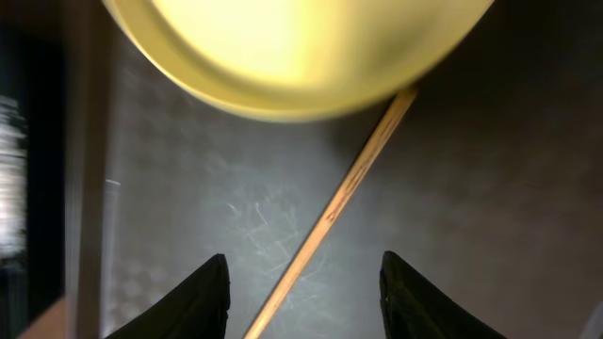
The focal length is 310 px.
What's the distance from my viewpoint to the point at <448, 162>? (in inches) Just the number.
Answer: 6
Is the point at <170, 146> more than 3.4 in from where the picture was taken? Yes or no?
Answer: yes
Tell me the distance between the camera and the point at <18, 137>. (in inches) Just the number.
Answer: 7
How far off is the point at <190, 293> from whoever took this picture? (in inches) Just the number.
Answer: 3
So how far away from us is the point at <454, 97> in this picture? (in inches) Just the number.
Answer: 5
